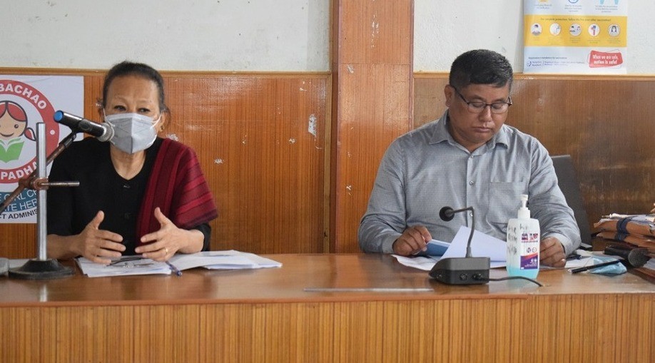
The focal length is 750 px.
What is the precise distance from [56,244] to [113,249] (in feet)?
0.84

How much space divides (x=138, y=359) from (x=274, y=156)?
2.58 m

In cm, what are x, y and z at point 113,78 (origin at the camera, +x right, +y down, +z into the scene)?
(-72, -35, 252)

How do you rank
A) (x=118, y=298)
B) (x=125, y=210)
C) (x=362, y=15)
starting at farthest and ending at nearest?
(x=362, y=15) → (x=125, y=210) → (x=118, y=298)

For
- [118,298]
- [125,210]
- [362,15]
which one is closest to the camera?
[118,298]

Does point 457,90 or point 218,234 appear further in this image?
point 218,234

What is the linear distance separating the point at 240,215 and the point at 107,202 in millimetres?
1721

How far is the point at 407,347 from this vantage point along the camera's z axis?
5.85ft

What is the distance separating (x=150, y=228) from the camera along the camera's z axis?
97.9 inches

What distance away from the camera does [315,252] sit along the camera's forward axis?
430 centimetres

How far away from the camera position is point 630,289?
195 cm

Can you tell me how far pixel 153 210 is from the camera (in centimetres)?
249

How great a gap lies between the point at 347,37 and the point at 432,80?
557mm

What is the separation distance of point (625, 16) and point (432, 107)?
1244 mm

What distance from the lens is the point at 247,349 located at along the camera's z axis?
5.60 ft

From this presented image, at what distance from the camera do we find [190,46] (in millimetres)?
4070

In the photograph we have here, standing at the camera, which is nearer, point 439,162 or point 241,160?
point 439,162

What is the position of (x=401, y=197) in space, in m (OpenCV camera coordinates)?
(0.28, 0.06, 2.84)

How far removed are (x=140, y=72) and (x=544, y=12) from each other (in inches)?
102

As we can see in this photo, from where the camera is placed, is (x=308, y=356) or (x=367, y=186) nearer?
(x=308, y=356)

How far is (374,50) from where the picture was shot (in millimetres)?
4012

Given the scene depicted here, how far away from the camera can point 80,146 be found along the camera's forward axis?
256 centimetres

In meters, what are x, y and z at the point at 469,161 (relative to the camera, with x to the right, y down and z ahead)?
(0.53, -0.08, 2.84)
